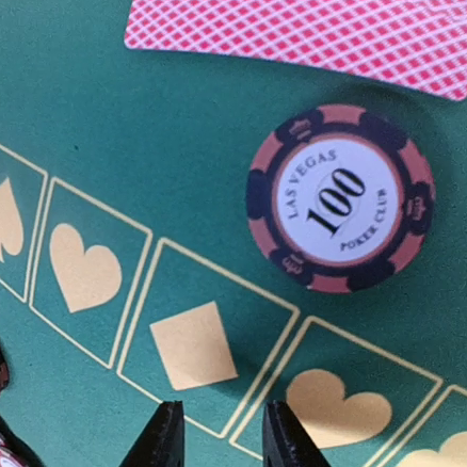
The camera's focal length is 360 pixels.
**Question:** Find the left/right offset of the card at (402, 29) relative to the tips of the gripper. Use cm. Answer in JSON. Use signs: + is right.
**Answer:** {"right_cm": 3.9}

**Question:** Robot, how far forward along the gripper's pointing direction is the card at (402, 29) from your fingertips? Use cm. Answer in JSON.
**Answer:** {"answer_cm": 1.4}

**Question:** According to the camera on the gripper, do we move up or down to point at the card at (402, 29)? Answer in JSON.
**Answer:** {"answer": "up"}

